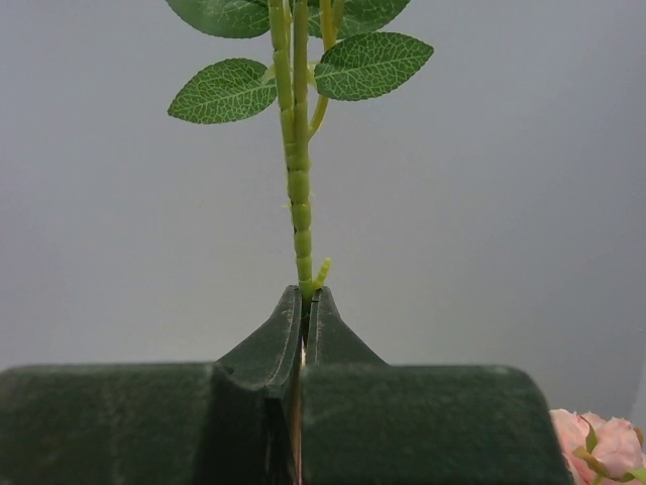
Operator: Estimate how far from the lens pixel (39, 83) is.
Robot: 0.536 m
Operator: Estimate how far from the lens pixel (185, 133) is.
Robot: 0.541 m
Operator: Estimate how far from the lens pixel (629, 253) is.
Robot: 0.551 m
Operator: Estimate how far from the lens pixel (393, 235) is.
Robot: 0.586 m
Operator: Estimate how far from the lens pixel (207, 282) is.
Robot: 0.600 m
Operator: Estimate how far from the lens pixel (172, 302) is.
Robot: 0.614 m
